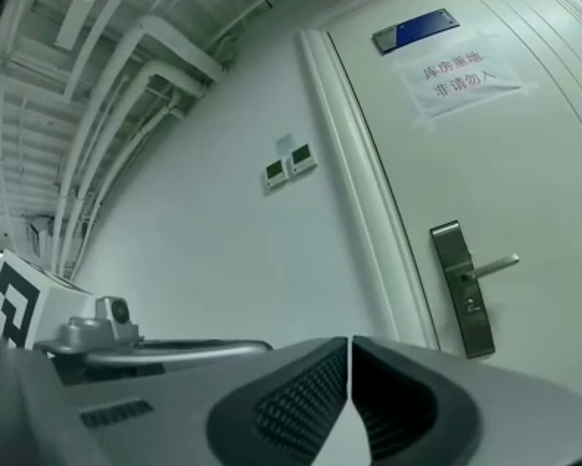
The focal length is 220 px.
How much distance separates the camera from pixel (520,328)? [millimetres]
approx. 305 mm
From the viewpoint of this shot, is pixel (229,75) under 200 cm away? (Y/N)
Y
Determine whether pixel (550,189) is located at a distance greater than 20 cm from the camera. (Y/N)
Y
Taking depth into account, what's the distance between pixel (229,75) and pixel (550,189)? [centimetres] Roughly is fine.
approx. 138 cm
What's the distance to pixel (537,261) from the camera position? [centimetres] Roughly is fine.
approx. 30 cm
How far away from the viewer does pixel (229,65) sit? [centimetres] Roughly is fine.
approx. 104 cm
